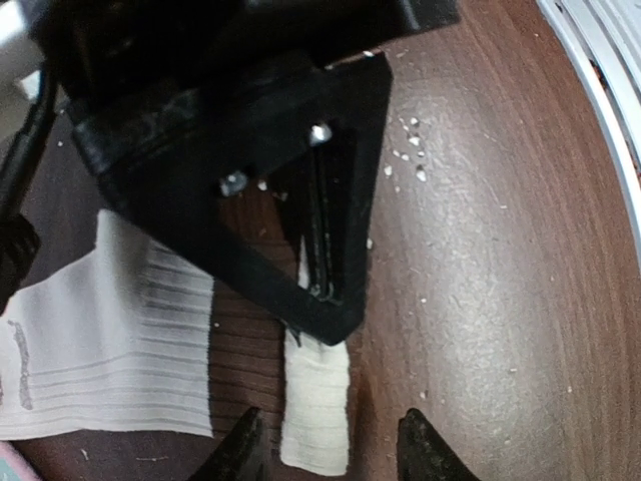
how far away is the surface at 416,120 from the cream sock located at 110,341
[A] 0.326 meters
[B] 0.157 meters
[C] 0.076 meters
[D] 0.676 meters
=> B
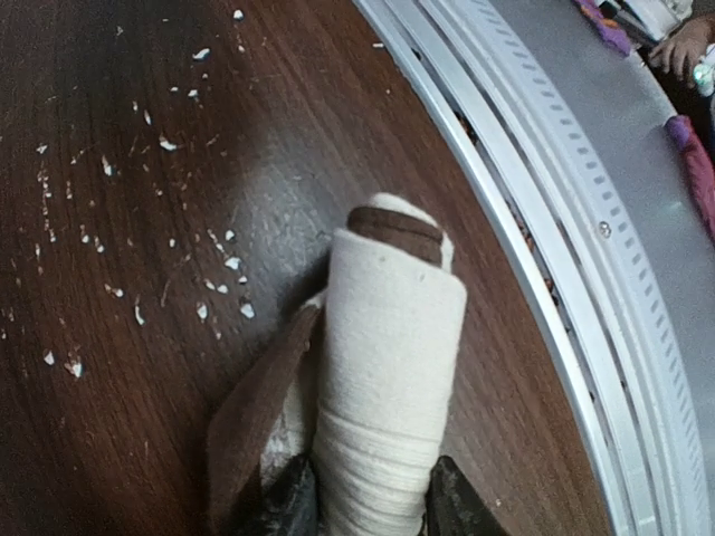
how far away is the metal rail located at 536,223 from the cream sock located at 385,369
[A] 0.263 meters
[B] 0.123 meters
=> B
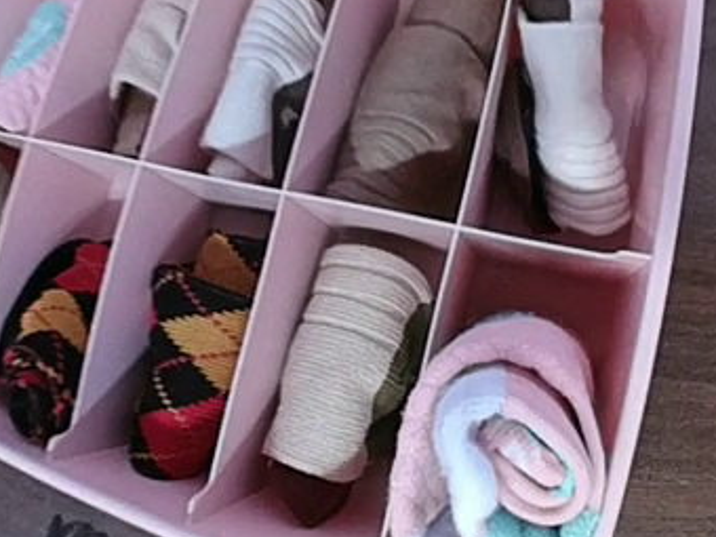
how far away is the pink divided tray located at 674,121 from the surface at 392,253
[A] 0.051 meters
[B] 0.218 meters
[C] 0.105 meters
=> C
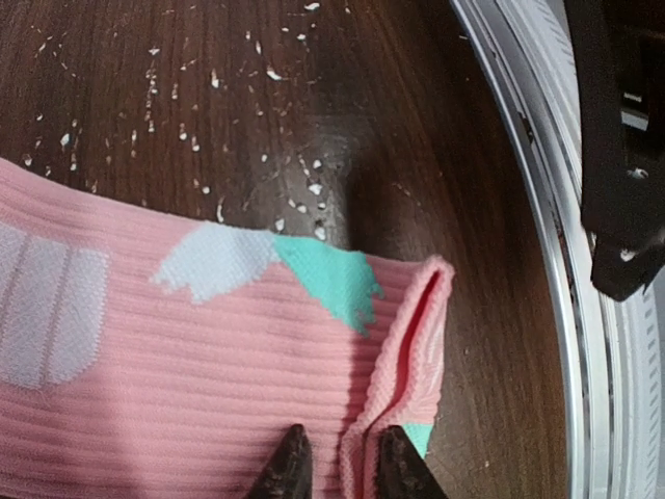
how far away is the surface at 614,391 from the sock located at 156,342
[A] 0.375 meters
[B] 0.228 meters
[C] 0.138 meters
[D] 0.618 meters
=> B
